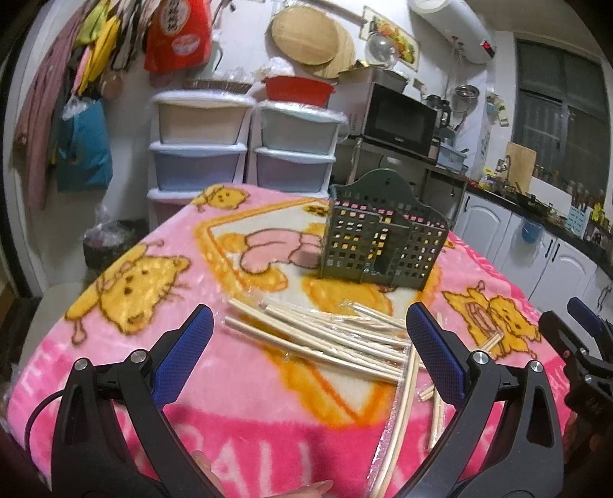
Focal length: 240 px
Query: How far into the scene is point <452, 181>, counting from the camera?
Result: Roughly 157.0 cm
Query: How far into the scene is point <204, 364>, counting from the camera?
Result: Roughly 17.3 cm
Query: How far into the scene is point <383, 341>, counting from the camera?
Result: Roughly 22.9 cm
Query: How far into the scene is point <472, 250>, counting from the camera?
Result: Roughly 56.7 cm
